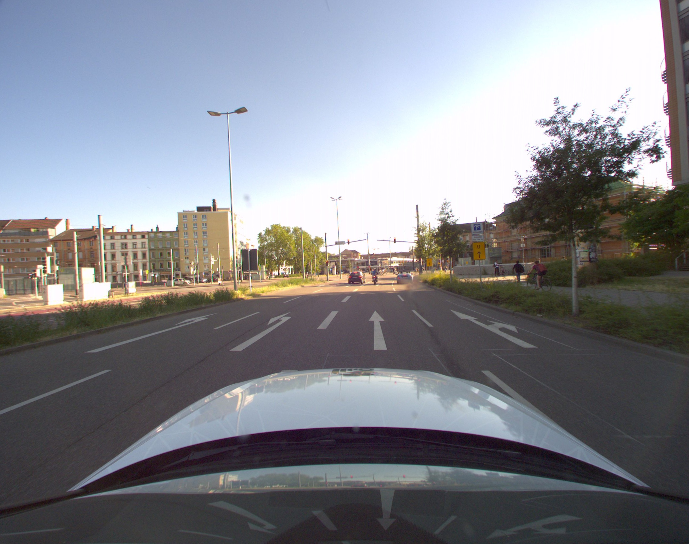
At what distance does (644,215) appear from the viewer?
21.4 metres

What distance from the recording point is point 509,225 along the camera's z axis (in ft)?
26.8

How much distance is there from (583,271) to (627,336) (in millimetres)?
11262

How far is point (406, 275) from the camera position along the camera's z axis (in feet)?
87.6

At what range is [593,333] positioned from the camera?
5.43m

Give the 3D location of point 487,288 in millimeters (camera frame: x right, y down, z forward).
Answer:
(6050, 783, 11323)

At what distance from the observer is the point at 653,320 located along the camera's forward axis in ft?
15.3

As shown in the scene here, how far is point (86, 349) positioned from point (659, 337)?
447 inches

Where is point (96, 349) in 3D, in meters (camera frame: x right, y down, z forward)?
(-5.40, 1.67, 5.49)

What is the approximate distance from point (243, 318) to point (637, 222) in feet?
105

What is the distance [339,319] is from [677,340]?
23.6 ft

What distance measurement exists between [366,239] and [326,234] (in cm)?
599

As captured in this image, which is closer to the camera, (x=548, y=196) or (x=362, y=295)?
(x=548, y=196)

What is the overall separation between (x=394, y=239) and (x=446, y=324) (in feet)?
104

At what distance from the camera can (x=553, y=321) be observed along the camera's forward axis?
6627 millimetres

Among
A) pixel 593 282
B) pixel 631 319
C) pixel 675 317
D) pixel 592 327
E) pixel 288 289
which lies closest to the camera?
pixel 675 317

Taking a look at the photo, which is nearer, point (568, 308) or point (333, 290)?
point (568, 308)

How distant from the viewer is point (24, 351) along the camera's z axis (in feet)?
18.0

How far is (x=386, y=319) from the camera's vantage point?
8.00 metres

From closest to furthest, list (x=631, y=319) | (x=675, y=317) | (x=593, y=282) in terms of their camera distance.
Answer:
(x=675, y=317) < (x=631, y=319) < (x=593, y=282)

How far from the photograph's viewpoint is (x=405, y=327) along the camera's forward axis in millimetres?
6892

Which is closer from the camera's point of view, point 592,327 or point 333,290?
point 592,327

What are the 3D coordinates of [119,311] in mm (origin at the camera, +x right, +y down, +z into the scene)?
(-7917, 1406, 8894)
